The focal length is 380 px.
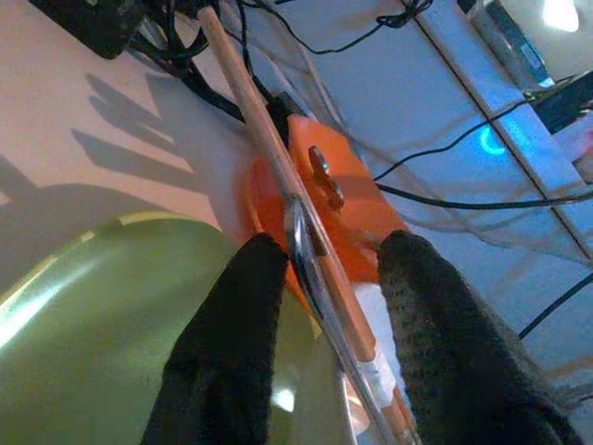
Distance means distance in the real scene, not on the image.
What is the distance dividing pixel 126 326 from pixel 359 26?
1.374 feet

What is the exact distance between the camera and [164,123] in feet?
0.840

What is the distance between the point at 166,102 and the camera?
27.7 cm

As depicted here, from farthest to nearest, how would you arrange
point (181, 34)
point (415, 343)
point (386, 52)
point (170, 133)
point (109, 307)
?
point (386, 52), point (181, 34), point (170, 133), point (109, 307), point (415, 343)

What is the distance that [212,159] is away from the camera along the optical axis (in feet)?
0.918

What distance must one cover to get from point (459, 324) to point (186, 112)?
0.901 feet

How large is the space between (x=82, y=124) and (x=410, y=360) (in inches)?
7.74

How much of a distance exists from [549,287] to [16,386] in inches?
21.49

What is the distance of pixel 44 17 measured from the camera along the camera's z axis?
0.735 ft

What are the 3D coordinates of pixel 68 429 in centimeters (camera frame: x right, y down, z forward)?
(-6.6, 6.0, 10.8)

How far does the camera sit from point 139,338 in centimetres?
14.0

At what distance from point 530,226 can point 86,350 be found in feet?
1.596

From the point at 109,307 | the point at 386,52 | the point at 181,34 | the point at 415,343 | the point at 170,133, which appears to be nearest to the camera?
the point at 415,343

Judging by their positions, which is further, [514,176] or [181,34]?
[514,176]

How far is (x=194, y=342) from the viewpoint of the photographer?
6.4 centimetres

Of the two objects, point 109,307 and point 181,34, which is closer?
point 109,307

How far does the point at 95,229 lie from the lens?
14.7 centimetres

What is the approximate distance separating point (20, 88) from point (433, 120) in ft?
1.301

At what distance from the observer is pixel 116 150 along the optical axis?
20.3cm

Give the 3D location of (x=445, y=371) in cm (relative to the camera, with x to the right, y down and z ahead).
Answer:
(2.5, 2.5, 6.3)

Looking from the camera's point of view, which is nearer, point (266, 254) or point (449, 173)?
point (266, 254)

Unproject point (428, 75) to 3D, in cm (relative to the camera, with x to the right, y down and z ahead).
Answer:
(15.0, -16.9, 42.9)

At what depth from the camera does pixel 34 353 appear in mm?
109
